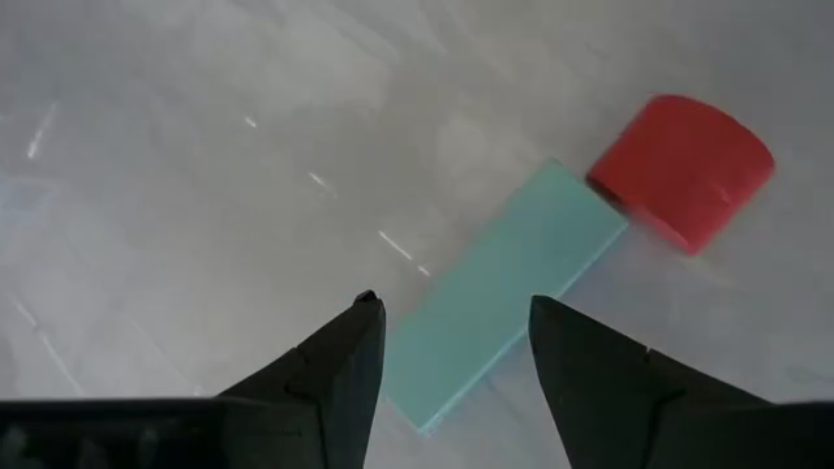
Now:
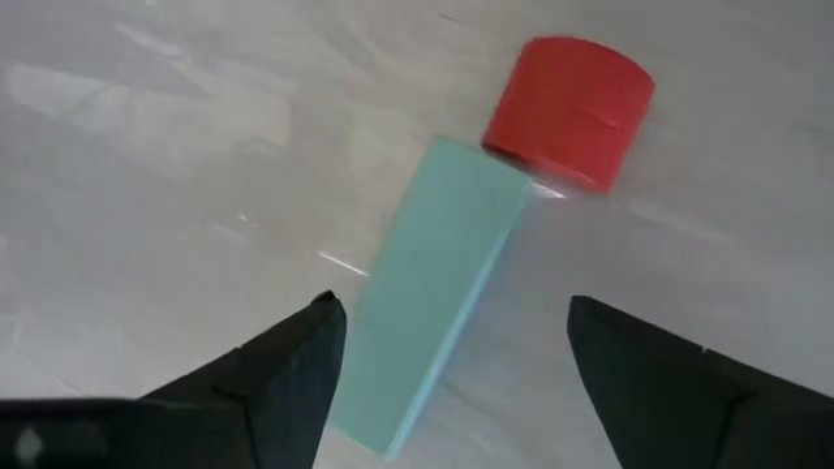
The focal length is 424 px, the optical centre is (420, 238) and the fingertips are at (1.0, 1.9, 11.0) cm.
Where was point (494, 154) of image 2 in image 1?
[596, 189]
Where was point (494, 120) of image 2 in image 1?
[604, 158]
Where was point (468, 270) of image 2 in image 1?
[542, 291]
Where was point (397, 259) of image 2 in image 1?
[474, 263]
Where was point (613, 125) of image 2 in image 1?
[723, 200]
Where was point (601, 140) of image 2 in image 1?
[705, 207]
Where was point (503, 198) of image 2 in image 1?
[593, 234]
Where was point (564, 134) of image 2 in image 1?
[674, 195]
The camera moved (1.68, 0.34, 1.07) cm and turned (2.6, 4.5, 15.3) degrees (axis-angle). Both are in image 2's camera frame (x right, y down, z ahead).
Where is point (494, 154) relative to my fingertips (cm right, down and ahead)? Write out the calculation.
In image 1: (596, 189)
Lens distortion: small
With the camera's turn undone = (596, 189) rotated by (-2.6, -4.5, -15.3) degrees = (542, 170)
Shift in x = 542 − 494 = 48 px
Pixels from centre = 542 − 420 = 122 px
Depth = (focal length × move right − pixels from centre × move ahead) / shift = (424 × 1.68 − 122 × 1.07) / 48 = (712.32 − 130.54) / 48 = 581.78 / 48 = 12.1 cm
Right of the camera = (x − centre x) × depth / focal length = (494 − 420) × 12.1 / 424 = 2.1 cm
Down from the camera = (y − centre y) × depth / focal length = (154 − 238) × 12.1 / 424 = -2.4 cm
From the fingertips = (right, down, depth) − fingertips = (2.1, -2.4, 12.1) − (1.0, 1.9, 11.0) = (1.1, -4.3, 1.1) cm
Between the fingers? no
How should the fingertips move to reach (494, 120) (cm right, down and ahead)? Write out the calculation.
In image 1: (604, 158)
Lens distortion: small
With the camera's turn undone = (604, 158) rotated by (-2.6, -4.5, -15.3) degrees = (541, 140)
Shift in x = 541 − 494 = 47 px
Pixels from centre = 541 − 420 = 121 px
Depth = (focal length × move right − pixels from centre × move ahead) / shift = (424 × 1.68 − 121 × 1.07) / 47 = (712.32 − 129.47) / 47 = 582.85 / 47 = 12.4 cm
Right of the camera = (x − centre x) × depth / focal length = (494 − 420) × 12.4 / 424 = 2.2 cm
Down from the camera = (y − centre y) × depth / focal length = (120 − 238) × 12.4 / 424 = -3.5 cm
From the fingertips = (right, down, depth) − fingertips = (2.2, -3.5, 12.4) − (1.0, 1.9, 11.0) = (1.2, -5.4, 1.4) cm
Between the fingers? no
